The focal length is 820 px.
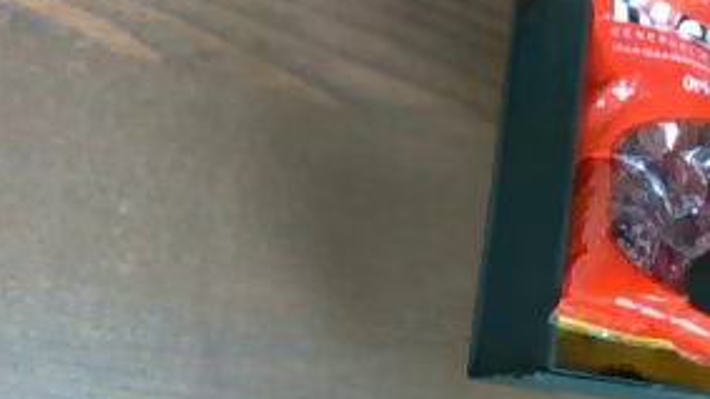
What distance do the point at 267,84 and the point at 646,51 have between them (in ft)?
0.520

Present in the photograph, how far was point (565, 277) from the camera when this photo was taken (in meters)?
0.283

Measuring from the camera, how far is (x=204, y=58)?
1.186 ft

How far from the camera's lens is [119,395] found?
1.068ft

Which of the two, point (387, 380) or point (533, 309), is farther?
point (387, 380)

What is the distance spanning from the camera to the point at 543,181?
1.035 ft

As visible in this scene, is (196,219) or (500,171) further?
(500,171)

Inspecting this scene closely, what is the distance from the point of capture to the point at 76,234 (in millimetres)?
337

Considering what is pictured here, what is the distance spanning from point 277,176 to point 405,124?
0.062 metres

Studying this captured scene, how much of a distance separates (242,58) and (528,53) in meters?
0.124

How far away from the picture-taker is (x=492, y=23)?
1.277 feet

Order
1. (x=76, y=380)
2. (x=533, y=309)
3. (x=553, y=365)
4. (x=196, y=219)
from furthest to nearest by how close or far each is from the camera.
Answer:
(x=196, y=219) → (x=76, y=380) → (x=533, y=309) → (x=553, y=365)

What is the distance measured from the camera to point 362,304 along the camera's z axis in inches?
13.72

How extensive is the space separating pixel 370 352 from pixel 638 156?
13.7 centimetres

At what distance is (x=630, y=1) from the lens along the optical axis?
314 millimetres

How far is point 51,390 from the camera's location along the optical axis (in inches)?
12.68

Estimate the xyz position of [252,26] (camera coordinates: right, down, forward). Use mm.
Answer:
(-42, -73, 368)

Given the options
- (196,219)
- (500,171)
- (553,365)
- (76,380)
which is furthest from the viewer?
(500,171)

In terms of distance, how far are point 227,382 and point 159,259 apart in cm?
5.6

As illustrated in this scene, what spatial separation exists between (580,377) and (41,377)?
0.202m

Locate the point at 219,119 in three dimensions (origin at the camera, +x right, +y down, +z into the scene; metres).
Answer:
(-0.055, -0.033, 0.357)

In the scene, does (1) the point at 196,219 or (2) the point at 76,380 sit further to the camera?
(1) the point at 196,219

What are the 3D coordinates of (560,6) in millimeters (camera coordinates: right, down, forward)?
(86, -80, 337)
